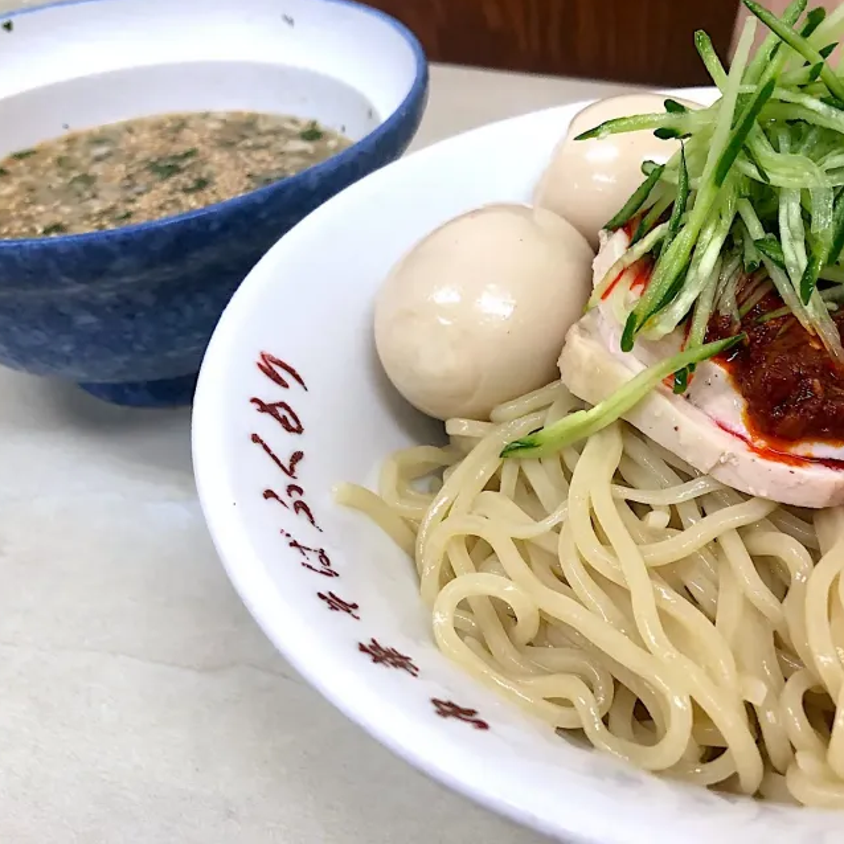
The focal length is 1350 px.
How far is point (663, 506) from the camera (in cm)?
28.6
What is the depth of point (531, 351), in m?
0.307
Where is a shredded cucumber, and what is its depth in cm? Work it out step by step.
Pixel: (610, 404)
Endpoints: (504, 457), (742, 335)
Size in pixels = sqrt((742 - 504)^2 + (457 - 335)^2) = 267 px
True size: about 5.6 cm
Depth = focal length * true size / size in pixels = 1350 * 5.6 / 267 = 28.3 cm
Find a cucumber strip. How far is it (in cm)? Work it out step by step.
Pixel: (693, 218)
Endpoints: (627, 351), (752, 23)
Size in pixels = sqrt((752 - 627)^2 + (351 - 23)^2) = 351 px
True size: about 7.1 cm
Depth = focal length * true size / size in pixels = 1350 * 7.1 / 351 = 27.3 cm
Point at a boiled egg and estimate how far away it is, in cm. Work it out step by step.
Pixel: (480, 310)
Endpoints: (398, 389), (568, 222)
Size in pixels = sqrt((568 - 398)^2 + (389 - 222)^2) = 238 px
True size: about 5.4 cm
Depth = focal length * true size / size in pixels = 1350 * 5.4 / 238 = 30.6 cm
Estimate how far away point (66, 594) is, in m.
0.331
